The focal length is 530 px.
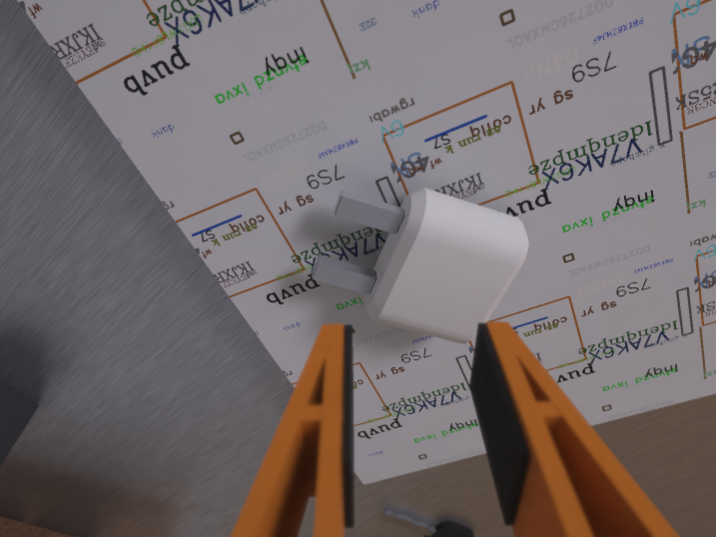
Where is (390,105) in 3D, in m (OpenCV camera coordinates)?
(0.009, -0.042, 0.138)

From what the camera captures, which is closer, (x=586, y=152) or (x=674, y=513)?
(x=586, y=152)

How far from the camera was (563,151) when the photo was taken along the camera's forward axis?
0.145 m

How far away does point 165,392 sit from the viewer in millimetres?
214

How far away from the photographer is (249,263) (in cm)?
16.6

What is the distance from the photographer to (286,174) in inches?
5.86

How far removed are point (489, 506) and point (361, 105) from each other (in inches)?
8.19

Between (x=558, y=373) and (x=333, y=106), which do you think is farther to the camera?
(x=558, y=373)

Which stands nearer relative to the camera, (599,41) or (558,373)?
(599,41)

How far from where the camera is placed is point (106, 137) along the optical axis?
0.506ft

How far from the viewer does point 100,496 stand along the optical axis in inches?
9.99

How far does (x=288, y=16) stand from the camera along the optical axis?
126 millimetres

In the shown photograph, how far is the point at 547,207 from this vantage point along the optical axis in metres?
0.155

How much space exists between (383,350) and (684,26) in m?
0.126

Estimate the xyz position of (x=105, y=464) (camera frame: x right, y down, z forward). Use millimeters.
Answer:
(-114, 89, 240)

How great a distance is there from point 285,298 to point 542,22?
10.7cm

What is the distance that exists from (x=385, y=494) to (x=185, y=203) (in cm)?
17.2
